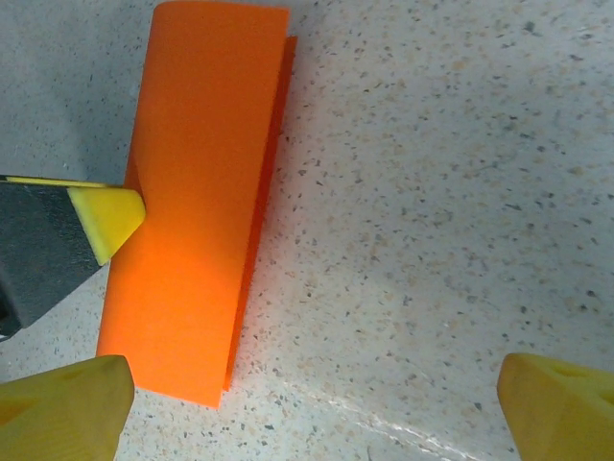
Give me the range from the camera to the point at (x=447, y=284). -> About 15.0 cm.
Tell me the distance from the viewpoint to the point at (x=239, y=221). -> Looks like 17.7 cm.
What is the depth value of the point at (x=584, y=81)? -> The depth is 13.1 cm.
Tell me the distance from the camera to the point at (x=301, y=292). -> Estimated at 18.6 cm.
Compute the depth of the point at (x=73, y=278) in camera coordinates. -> It's 15.3 cm away.
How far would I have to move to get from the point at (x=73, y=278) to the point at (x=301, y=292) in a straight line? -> 9.9 cm
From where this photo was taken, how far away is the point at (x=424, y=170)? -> The camera is 15.8 cm from the point at (x=424, y=170).
